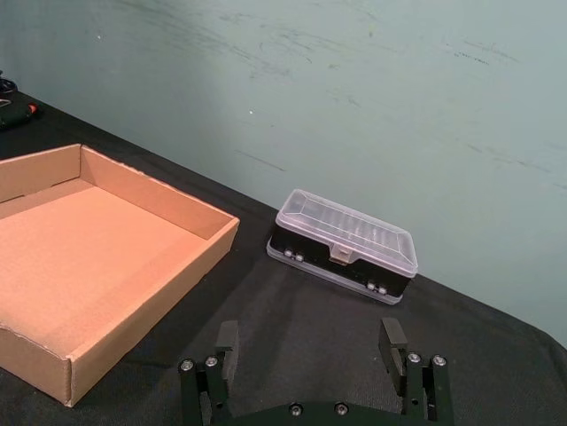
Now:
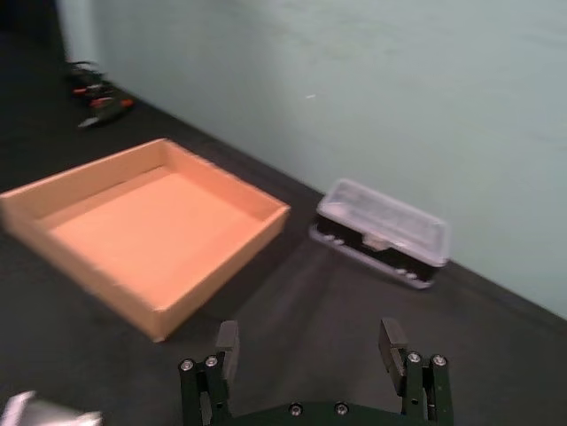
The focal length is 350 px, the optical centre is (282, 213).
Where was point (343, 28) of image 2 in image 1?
[282, 43]
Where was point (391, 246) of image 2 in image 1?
[360, 257]
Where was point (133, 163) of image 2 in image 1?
[37, 171]
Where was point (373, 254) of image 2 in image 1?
[339, 269]
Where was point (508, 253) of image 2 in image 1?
[453, 266]
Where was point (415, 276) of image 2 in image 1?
[385, 291]
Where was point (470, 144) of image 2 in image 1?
[413, 158]
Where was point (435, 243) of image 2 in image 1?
[403, 253]
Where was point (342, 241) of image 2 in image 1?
[301, 258]
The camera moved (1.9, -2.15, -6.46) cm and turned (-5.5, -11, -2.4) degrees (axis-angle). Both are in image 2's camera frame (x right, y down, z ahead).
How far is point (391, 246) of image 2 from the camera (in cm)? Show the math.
In image 1: (360, 257)
Lens distortion: small
Corrected for the turn = (360, 257) rotated by (5.5, 11, 2.4) degrees = (432, 230)
Parallax in x = 432 - 391 = 41 px
Pixels from centre = 432 - 282 = 150 px
Depth = (focal length * move right - pixels from centre * move ahead) / parallax = (350 * 1.9 - 150 * (-6.46)) / 41 = (665 - (-969)) / 41 = 1634 / 41 = 39.9 cm
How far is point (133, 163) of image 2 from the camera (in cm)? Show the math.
In image 1: (37, 171)
Lens distortion: small
Corrected for the turn = (37, 171) rotated by (5.5, 11, 2.4) degrees = (126, 134)
Parallax in y = 134 - 163 = -29 px
Pixels from centre = 134 - 213 = -79 px
Depth = (focal length * move down - pixels from centre * move ahead) / parallax = (350 * (-2.15) - (-79) * (-6.46)) / (-29) = (-752.5 - 510.34) / (-29) = -1262.84 / (-29) = 43.5 cm
